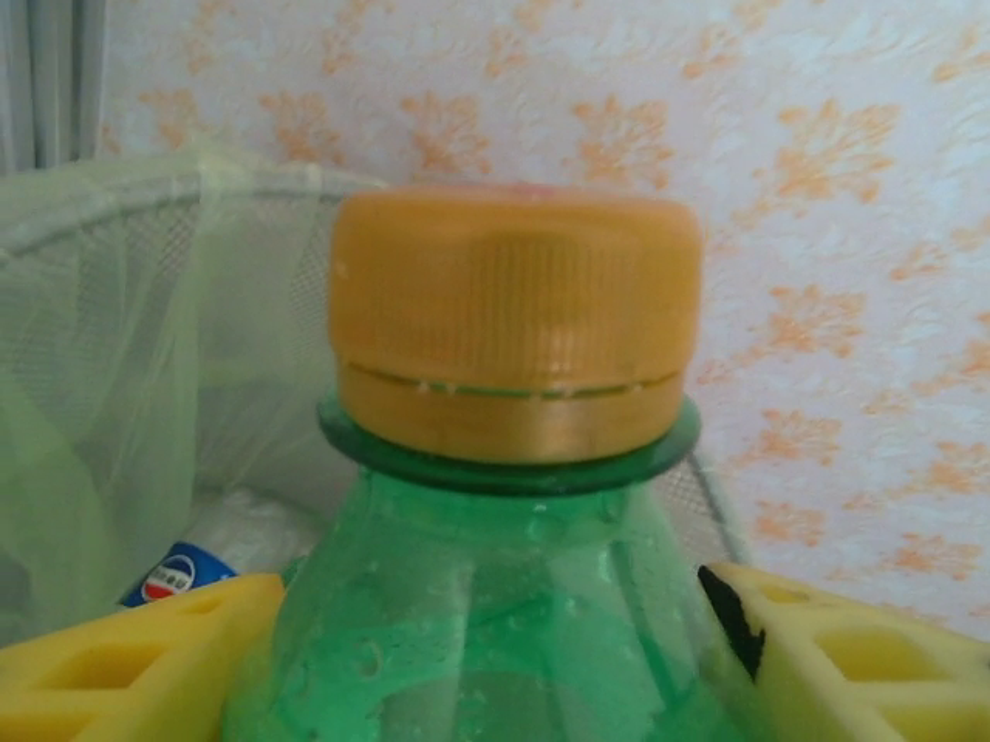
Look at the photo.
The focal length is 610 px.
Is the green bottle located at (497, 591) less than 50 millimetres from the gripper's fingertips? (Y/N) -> Y
